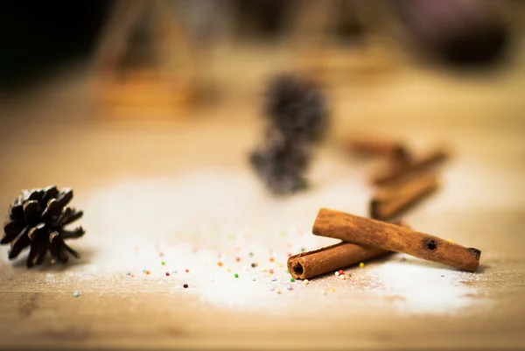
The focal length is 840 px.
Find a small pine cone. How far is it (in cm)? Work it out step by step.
Pixel: (297, 108)
Endpoints: (272, 80), (320, 137)
Size in the image = sqrt((320 - 272)^2 + (137 - 80)^2) = 75 px
Actual size: about 4.7 cm
Distance from the camera = focal length * actual size / size in the image = 840 * 4.7 / 75 = 52.6 cm
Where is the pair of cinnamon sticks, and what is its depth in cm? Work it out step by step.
Pixel: (374, 245)
Endpoints: (290, 257), (480, 252)
Size in the image = sqrt((480 - 290)^2 + (257 - 252)^2) = 190 px
Actual size: about 8.4 cm
Distance from the camera = focal length * actual size / size in the image = 840 * 8.4 / 190 = 37.1 cm
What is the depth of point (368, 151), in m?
0.540
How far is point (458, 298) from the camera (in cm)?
34.6
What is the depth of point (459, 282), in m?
0.358
